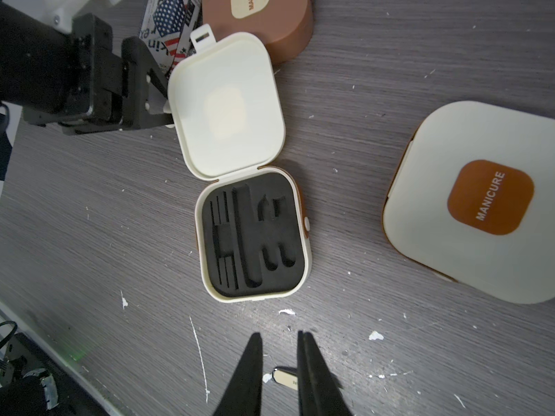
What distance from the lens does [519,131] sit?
5.40 inches

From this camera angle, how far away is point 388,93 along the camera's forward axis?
0.19 meters

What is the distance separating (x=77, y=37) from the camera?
0.17 meters

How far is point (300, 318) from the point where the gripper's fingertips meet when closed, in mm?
123

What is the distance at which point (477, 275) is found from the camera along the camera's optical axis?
14.0 centimetres

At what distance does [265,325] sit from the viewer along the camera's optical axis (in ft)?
0.73

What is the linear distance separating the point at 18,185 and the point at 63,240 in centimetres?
15.1

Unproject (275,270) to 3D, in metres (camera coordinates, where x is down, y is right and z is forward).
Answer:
(0.051, -0.001, 0.205)

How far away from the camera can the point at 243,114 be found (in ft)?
0.69

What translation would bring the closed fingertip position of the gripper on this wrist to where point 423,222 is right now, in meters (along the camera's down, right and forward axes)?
(-0.042, 0.094, 0.060)

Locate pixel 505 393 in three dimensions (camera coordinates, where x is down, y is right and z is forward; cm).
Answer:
(11.9, 15.6, 15.1)

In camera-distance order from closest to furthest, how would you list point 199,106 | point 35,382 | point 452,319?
point 452,319 → point 199,106 → point 35,382

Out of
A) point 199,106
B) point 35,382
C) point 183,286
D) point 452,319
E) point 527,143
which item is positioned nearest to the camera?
point 527,143

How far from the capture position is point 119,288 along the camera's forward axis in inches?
11.72

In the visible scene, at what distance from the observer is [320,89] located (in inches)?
8.51

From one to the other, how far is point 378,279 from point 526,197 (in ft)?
0.35

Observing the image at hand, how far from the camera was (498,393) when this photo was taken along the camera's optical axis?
0.15 metres

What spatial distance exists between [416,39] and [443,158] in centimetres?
10.6

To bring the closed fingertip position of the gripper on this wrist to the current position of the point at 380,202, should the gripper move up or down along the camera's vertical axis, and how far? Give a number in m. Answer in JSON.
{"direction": "up", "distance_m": 0.055}

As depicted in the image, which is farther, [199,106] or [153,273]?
[153,273]

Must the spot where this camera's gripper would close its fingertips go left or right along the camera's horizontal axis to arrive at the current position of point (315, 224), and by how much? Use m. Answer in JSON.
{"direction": "right", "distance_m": 0.029}

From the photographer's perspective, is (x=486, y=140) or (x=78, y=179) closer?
(x=486, y=140)

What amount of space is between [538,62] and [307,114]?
0.558 feet

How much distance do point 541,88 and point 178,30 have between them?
31.8 centimetres

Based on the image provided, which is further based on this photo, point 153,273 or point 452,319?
point 153,273

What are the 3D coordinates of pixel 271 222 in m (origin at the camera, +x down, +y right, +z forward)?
(0.012, -0.005, 0.211)

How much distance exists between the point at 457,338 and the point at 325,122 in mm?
191
